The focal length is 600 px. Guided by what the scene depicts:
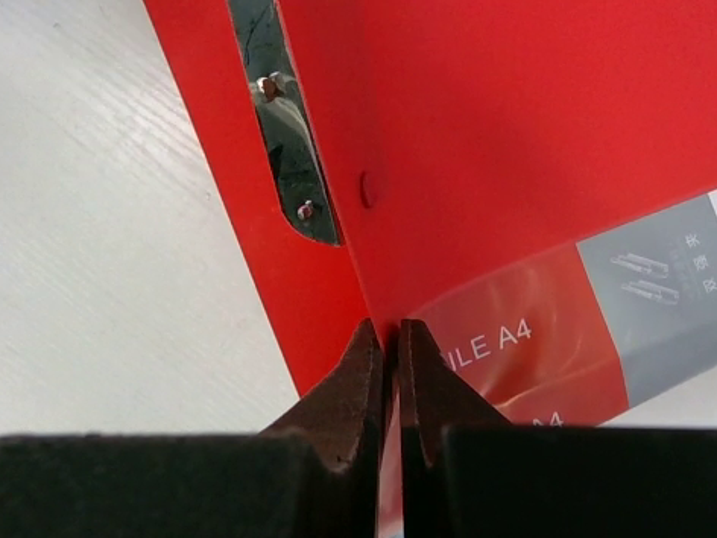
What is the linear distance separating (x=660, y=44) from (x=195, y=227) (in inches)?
7.75

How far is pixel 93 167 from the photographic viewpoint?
0.870ft

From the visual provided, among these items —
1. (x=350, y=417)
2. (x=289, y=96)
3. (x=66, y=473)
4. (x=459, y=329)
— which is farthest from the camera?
(x=459, y=329)

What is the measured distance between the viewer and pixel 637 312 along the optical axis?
214mm

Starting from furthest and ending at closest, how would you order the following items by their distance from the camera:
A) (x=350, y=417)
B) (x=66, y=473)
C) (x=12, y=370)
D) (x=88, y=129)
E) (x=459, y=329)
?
1. (x=12, y=370)
2. (x=88, y=129)
3. (x=459, y=329)
4. (x=350, y=417)
5. (x=66, y=473)

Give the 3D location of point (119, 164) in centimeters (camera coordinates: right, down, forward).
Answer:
(-10.3, -4.5, 26.2)

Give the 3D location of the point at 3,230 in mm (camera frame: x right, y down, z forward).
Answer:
(-163, -18, 282)

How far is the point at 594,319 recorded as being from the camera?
0.212 metres

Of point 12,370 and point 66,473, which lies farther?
point 12,370

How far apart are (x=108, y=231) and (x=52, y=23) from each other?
0.090 metres

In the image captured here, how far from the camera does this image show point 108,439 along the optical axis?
0.120 feet

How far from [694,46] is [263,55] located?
165mm

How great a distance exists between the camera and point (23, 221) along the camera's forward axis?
0.279 meters

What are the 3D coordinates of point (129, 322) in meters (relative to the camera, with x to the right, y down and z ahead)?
(-0.105, 0.024, 0.282)

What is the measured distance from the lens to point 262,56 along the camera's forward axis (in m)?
0.112

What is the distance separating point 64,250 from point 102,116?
0.212 ft

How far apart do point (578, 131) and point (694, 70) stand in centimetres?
4.6

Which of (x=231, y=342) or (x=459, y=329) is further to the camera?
(x=231, y=342)

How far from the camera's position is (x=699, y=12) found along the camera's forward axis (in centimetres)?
19.5

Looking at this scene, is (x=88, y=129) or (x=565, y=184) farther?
(x=88, y=129)

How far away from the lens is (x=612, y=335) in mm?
213

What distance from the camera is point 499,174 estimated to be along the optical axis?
20.5 cm

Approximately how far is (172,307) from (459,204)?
143mm
